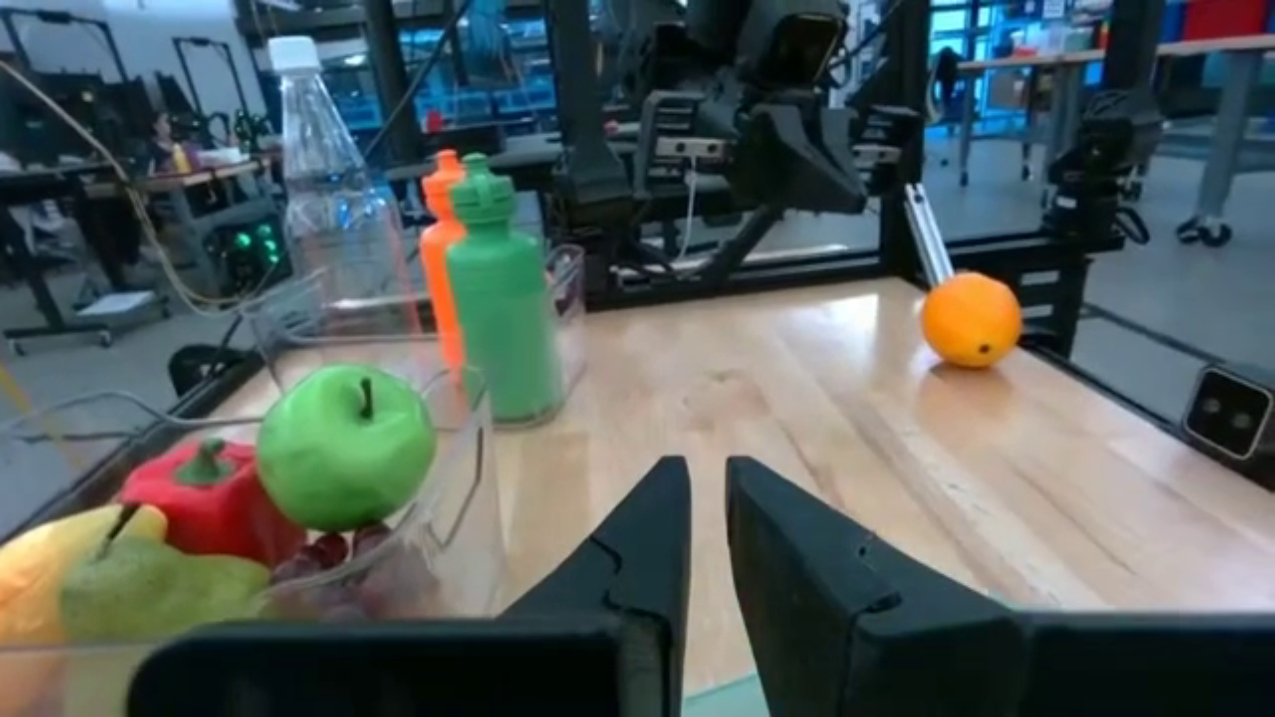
> Is the green bottle thinner than 0.13 meters across?
yep
> The green bottle is the target. Which way does the orange located at (971,319) have to move in the image to reach it, right or left?
left
> Seen from the wrist camera, is moving the orange located at (971,319) toward the green apple a move to the right or to the left?
left
> Please state whether the green bottle is down or up from the green apple in the image frame.
up
> Camera-relative depth: does the orange located at (971,319) move closer or farther to get to the green apple?
closer
